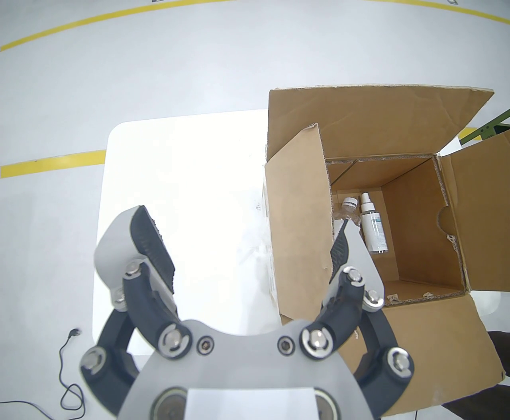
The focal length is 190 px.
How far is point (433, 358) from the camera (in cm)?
21.4
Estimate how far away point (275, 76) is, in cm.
129.7
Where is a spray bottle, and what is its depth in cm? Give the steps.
Position in the image: (373, 229)
Edges: (364, 193), (378, 253)
Size in pixels = √((378 - 364)² + (253 - 193)²) = 62 px
True size ≈ 13.7 cm
Depth = focal length · true size / size in pixels = 190 · 13.7 / 62 = 42.0 cm
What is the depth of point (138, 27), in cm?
142.8
